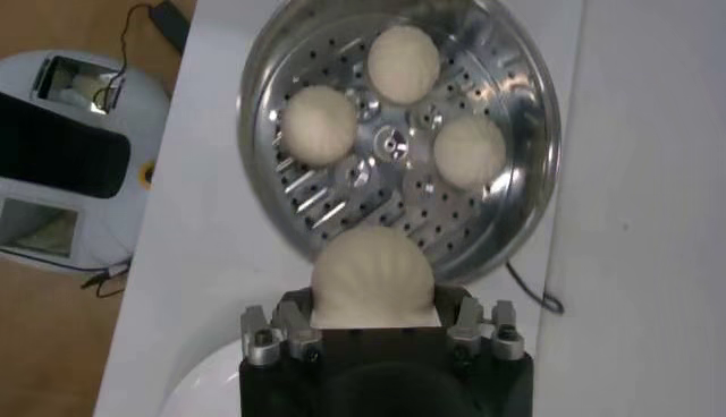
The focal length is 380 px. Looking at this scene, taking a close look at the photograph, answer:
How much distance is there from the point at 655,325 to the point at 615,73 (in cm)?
41.4

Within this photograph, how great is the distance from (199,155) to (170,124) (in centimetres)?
5.7

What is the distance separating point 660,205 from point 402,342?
52.5 cm

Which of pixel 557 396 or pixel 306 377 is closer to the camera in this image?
pixel 306 377

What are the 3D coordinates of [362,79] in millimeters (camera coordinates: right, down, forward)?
(-3, -145, 398)

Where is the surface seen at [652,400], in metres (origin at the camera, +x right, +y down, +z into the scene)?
(0.314, 0.203, 0.405)

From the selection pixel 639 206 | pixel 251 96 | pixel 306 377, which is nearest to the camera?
pixel 306 377

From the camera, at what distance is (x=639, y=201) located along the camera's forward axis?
1.782 feet

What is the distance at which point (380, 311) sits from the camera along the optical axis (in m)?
0.22

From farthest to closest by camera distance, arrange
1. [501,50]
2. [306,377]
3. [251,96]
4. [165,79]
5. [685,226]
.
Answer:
[165,79], [685,226], [501,50], [251,96], [306,377]

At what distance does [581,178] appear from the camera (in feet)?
1.94

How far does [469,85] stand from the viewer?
408 mm

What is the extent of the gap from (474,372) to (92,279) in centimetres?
119.9

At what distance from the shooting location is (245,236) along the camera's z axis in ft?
1.69

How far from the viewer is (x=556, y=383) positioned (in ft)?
1.75

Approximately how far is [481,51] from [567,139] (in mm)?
293

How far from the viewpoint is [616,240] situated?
1.824 feet

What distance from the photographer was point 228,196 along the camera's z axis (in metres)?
0.51

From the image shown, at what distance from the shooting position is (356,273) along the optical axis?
0.731ft

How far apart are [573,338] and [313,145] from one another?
0.47 metres

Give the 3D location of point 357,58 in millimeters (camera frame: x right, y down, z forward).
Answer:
(-8, -168, 399)

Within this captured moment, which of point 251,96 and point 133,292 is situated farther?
point 133,292

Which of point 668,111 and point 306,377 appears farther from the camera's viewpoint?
point 668,111
